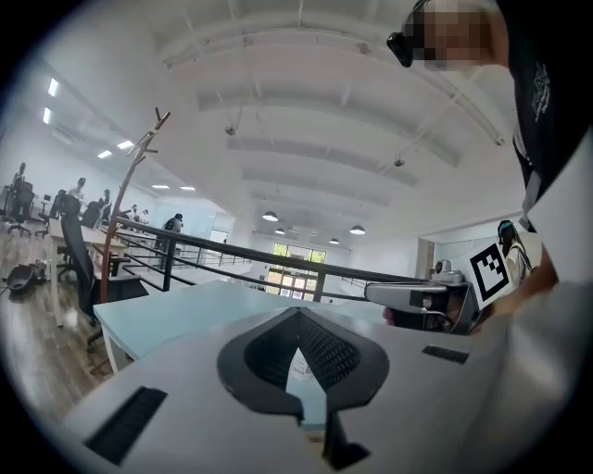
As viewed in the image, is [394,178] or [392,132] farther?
[394,178]

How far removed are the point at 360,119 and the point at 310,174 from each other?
2287 mm

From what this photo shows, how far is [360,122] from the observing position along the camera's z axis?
2066 mm

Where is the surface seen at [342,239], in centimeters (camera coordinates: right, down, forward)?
(232.7, 7.1, 689.6)

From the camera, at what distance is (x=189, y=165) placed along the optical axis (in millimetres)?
2579

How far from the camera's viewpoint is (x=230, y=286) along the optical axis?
873 millimetres

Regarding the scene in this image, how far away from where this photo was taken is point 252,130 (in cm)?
285.9

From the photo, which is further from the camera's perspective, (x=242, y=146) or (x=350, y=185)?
(x=350, y=185)

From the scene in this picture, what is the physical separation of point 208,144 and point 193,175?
890 mm

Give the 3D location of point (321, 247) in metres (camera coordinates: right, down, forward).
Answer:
(1.249, 0.496, 7.024)

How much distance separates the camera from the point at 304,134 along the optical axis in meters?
2.841

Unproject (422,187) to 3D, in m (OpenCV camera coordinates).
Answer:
(3.673, -1.471, 3.115)

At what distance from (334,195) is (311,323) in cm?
515.9

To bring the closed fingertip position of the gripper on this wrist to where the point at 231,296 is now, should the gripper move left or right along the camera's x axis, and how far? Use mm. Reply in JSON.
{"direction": "left", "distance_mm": 368}

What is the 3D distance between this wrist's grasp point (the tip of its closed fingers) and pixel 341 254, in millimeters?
7077

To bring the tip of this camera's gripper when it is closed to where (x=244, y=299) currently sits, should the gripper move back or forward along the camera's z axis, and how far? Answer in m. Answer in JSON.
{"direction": "forward", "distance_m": 0.605}

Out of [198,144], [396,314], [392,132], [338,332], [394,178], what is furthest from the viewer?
[394,178]

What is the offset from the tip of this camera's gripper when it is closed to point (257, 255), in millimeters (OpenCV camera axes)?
(-321, 83, 974)

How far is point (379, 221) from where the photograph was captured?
553.2 cm

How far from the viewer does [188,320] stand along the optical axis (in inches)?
14.01

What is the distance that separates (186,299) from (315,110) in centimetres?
310.3

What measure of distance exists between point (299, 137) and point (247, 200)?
12.336ft

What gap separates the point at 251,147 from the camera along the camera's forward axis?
3417 millimetres

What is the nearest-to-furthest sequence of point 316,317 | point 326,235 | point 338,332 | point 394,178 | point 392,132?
point 338,332 → point 316,317 → point 392,132 → point 394,178 → point 326,235

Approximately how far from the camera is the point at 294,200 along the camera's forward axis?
18.571 ft

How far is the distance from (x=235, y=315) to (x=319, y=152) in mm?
3908

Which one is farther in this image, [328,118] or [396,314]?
[328,118]
